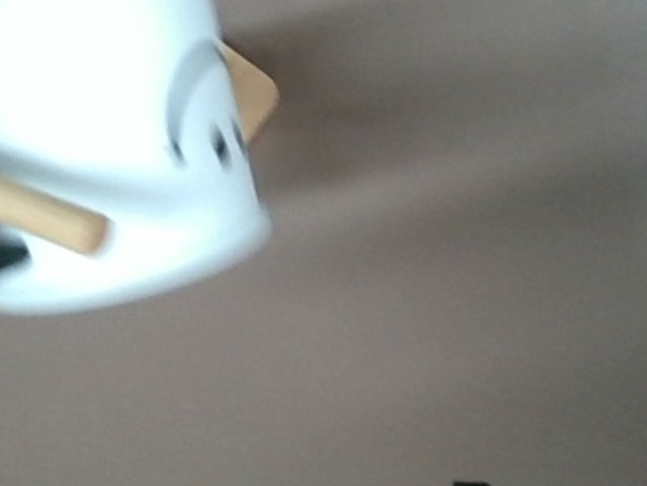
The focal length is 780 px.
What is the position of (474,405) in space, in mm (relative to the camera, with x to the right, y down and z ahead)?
(98, 106, 518)

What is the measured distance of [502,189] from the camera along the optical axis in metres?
0.495

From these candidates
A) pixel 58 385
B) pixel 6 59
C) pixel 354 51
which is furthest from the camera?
pixel 58 385

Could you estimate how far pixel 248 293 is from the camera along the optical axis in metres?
0.505

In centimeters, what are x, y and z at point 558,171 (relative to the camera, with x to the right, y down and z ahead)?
(14.6, -4.5, 49.4)

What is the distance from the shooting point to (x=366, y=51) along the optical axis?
1.577 ft

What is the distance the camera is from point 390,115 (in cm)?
48.7

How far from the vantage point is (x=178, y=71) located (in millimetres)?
212

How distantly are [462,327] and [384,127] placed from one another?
5.46 inches

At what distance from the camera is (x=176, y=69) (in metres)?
0.211

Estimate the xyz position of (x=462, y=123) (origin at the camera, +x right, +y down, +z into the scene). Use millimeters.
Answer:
(86, -75, 488)

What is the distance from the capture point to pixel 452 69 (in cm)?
48.3

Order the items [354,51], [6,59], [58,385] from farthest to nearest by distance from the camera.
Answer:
1. [58,385]
2. [354,51]
3. [6,59]

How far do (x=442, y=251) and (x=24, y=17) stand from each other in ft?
1.139

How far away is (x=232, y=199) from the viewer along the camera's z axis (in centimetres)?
22.2

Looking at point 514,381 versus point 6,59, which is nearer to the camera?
point 6,59

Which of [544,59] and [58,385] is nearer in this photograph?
[544,59]

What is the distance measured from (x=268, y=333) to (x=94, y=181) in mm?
318

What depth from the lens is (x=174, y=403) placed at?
517mm

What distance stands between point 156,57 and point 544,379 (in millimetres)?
387

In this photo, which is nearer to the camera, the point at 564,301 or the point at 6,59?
the point at 6,59

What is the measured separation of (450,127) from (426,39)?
0.056 meters

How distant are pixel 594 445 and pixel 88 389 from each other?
33.8 cm
